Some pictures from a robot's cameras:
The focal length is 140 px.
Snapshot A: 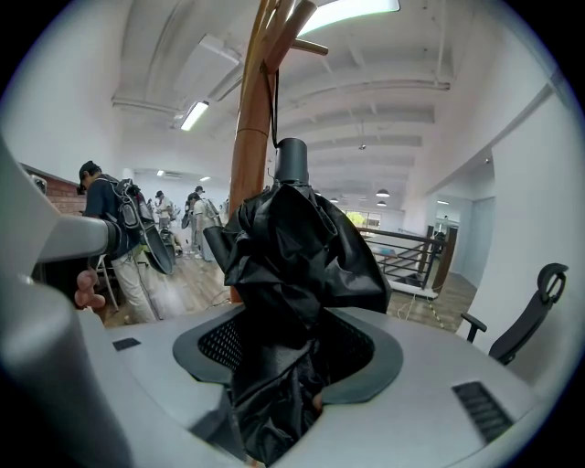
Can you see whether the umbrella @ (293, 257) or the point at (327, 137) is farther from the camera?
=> point at (327, 137)
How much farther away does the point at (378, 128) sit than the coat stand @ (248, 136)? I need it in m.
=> 2.36
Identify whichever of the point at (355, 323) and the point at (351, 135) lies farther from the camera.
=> point at (351, 135)
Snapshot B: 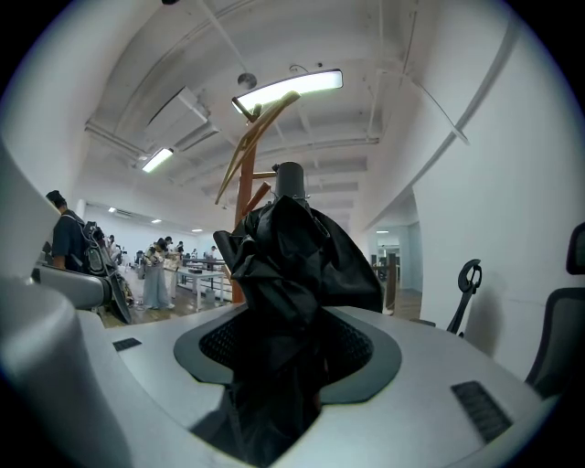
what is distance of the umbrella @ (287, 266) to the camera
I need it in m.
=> 0.10
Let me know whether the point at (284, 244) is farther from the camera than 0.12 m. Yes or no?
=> No.
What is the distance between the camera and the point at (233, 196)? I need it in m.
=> 4.30
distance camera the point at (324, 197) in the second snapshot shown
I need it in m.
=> 4.57
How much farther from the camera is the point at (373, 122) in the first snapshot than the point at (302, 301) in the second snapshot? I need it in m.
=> 2.24
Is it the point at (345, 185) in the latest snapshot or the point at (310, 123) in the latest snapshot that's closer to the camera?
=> point at (310, 123) in the latest snapshot
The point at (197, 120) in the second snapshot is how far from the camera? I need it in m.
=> 1.24
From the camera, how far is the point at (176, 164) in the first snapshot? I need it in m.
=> 3.10
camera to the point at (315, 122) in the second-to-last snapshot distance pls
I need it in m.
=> 2.79
